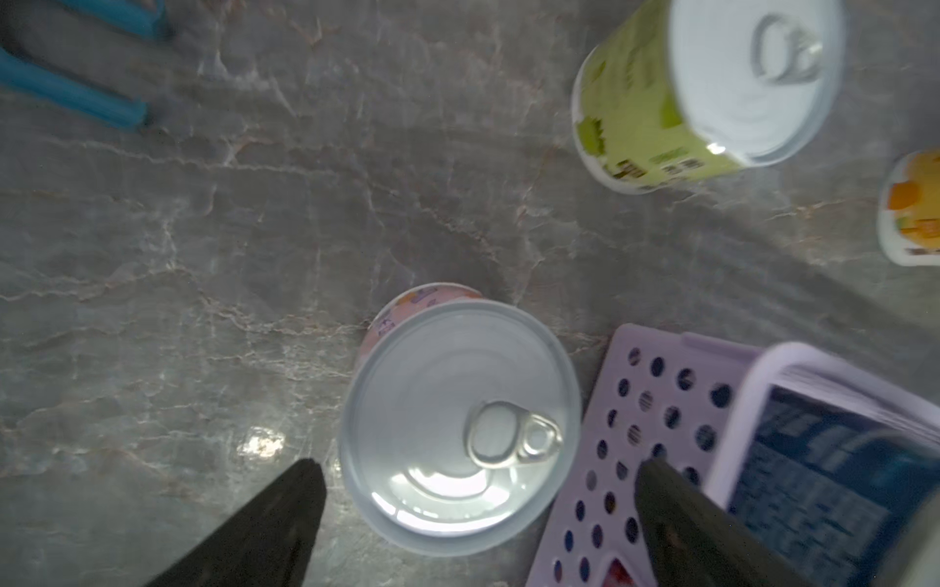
1. Depth of the blue garden fork at (122, 113) from the viewer, in inches? Tell me briefly.
I'd say 4.7 inches.
2. From the wrist camera, does the blue garden fork at (122, 113) show up left or right of the gripper? Tell me briefly.
Confirmed: left.
